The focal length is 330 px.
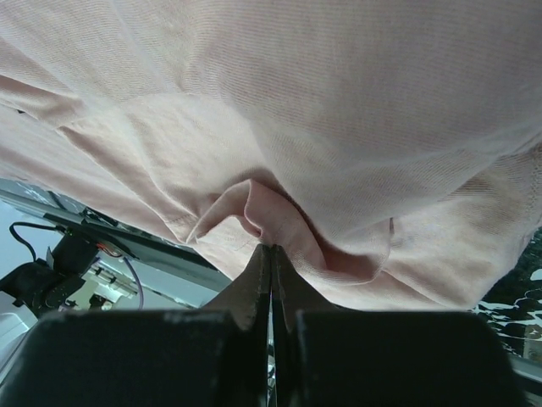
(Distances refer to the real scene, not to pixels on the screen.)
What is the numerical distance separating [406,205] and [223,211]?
0.317 feet

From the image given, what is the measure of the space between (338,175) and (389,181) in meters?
0.015

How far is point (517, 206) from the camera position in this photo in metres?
0.103

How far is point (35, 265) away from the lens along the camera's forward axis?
529 mm

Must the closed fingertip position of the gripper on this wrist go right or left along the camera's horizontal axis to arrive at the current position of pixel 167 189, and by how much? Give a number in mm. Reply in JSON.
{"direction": "left", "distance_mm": 63}

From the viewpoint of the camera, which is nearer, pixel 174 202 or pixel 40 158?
pixel 174 202

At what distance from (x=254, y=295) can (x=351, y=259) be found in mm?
79

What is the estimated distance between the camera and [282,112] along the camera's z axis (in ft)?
0.276

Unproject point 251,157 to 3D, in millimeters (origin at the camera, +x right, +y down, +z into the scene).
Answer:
(-10, -22, 147)

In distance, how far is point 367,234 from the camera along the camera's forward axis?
13.5 cm

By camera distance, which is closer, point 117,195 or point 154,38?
point 154,38

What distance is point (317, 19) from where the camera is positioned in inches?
2.60

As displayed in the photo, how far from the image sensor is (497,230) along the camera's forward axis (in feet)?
0.377

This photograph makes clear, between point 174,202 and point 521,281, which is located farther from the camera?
point 174,202

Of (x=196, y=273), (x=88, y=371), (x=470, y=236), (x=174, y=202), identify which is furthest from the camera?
(x=196, y=273)

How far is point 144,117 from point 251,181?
0.057 metres

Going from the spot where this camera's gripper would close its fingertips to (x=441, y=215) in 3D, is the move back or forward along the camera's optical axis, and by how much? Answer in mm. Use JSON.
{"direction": "back", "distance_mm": 20}

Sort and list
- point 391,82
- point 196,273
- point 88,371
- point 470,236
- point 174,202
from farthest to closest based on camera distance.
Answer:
point 196,273, point 174,202, point 470,236, point 391,82, point 88,371

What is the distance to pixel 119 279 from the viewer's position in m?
1.442

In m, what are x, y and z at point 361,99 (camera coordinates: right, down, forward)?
(0.019, -0.024, 0.073)

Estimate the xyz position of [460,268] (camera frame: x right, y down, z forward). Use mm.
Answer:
(83, 27, 147)

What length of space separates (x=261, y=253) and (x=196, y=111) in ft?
0.201

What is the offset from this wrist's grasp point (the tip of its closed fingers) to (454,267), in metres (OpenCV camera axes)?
(0.083, 0.008, 0.000)

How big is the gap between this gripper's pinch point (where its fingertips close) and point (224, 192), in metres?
0.041

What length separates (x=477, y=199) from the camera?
11.1 cm

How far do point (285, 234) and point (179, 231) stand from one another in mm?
124

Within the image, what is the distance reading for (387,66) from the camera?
66 millimetres
